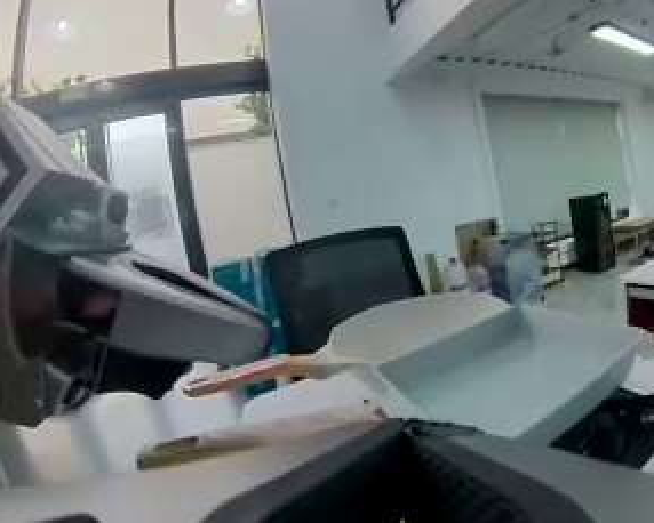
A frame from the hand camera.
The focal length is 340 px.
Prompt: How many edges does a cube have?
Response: Twelve edges

Prompt: Of the point at (650, 425) and point (577, 238), is the latter farther from the camera?
Response: yep

Prompt: what depth is point (218, 140) at
Use m. Round it.
Response: 3.4 m

Prompt: What is the depth value of the pan at (520, 357)? Use m. Round it.
Response: 0.3 m

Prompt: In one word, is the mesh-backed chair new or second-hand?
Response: Unknown

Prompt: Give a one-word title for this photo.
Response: Workspace

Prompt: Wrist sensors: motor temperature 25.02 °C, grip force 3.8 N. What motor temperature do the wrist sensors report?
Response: 25.02 °C

Prompt: How far does point (572, 286) lie from the point of view of this shot? Use m. Round it.
Response: 3.4 m

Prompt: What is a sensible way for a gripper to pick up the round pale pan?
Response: By its wooden-looking handle

